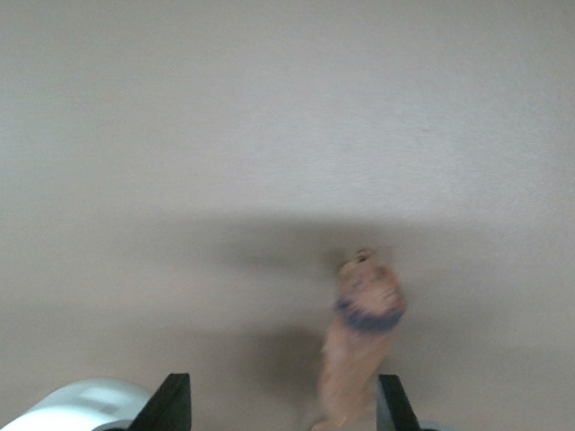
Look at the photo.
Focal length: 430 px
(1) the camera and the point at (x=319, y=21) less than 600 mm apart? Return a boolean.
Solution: true
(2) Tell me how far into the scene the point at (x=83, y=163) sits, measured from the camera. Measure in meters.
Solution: 0.279 m or so.
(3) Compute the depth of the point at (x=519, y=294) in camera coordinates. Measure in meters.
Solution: Approximately 0.249 m.
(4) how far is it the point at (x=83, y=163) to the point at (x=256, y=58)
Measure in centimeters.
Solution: Approximately 12.7 cm.
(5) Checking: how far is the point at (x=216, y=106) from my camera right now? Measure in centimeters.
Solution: 26.6 cm.
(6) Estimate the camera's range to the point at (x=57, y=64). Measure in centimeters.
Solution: It's about 27.7 cm away.
